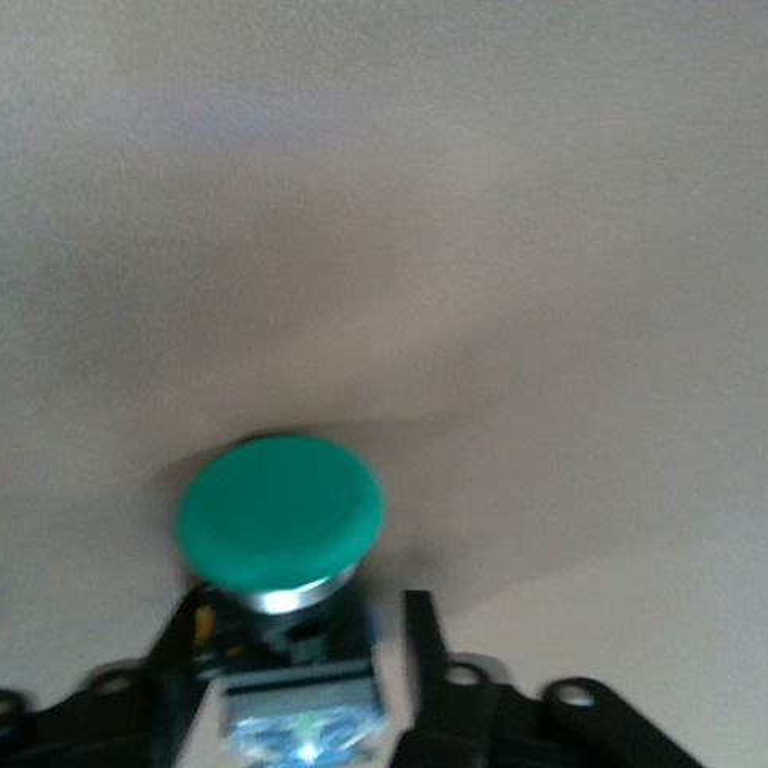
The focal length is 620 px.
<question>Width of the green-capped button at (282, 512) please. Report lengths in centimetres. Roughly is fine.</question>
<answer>About 4 centimetres, judging by the image.</answer>
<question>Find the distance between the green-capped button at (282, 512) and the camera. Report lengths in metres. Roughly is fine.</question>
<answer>It's about 0.11 metres away.</answer>
